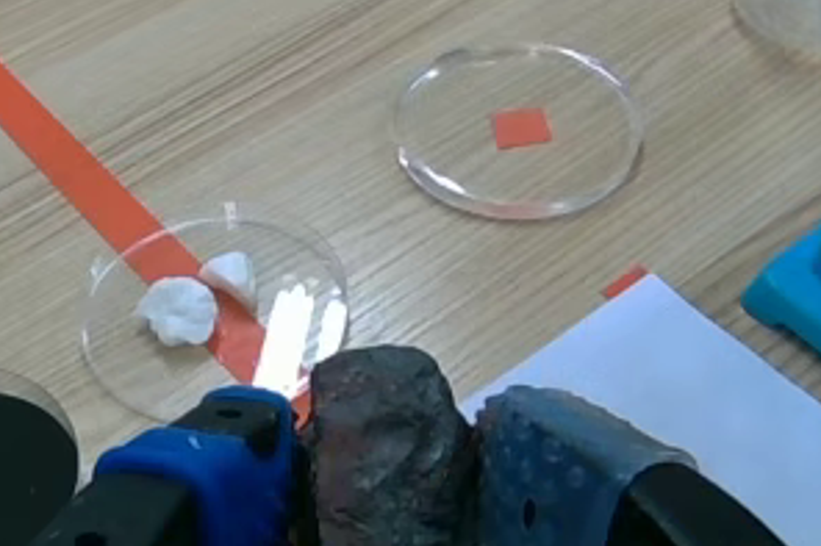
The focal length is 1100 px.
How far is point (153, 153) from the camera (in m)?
0.41
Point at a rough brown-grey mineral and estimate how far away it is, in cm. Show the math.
Pixel: (392, 461)
Opposite edges: (300, 483), (472, 494)
Span in pixels = √((472 - 300)² + (494 - 483)²) = 172 px
Actual span ≈ 2.1 cm
Depth = focal length · actual span / span in pixels = 1100 · 2.1 / 172 = 13.4 cm
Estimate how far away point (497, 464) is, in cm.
13.0
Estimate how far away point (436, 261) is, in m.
0.37
